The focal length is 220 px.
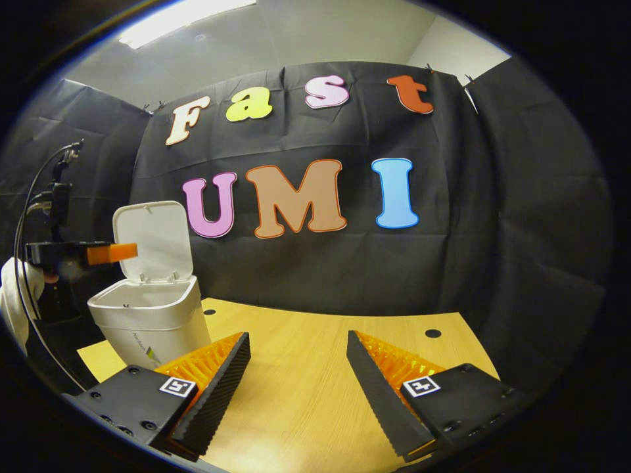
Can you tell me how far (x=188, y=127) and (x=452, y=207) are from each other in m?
1.214

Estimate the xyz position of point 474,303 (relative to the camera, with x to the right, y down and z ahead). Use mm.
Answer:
(676, 290, 679)

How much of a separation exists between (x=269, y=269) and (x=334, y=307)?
30.8 cm

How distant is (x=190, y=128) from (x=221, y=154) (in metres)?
0.266

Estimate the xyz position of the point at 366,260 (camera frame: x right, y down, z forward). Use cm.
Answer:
(18.5, 9.4, 76.1)

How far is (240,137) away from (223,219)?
1.377 ft

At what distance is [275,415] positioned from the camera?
0.858 ft

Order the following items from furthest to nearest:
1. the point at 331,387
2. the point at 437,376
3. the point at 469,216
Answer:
the point at 469,216, the point at 331,387, the point at 437,376

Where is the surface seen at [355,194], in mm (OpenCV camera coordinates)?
(143, -171, 753)

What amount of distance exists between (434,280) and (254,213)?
29.59 inches

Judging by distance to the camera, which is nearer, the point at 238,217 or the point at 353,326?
the point at 353,326

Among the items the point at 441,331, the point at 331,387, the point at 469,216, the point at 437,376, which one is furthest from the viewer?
the point at 469,216

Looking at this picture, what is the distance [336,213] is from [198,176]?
636 millimetres

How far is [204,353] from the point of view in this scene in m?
0.094

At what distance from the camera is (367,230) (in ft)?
2.472

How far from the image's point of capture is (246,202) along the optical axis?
32.53 inches

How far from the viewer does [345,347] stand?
1.697 feet

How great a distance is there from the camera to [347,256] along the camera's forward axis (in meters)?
0.772

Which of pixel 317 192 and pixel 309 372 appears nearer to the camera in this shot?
pixel 309 372

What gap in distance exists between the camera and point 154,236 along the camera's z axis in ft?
1.185

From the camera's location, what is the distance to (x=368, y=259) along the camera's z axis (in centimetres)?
76.0

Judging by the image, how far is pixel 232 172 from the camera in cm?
82.6

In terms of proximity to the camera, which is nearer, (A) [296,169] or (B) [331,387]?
(B) [331,387]
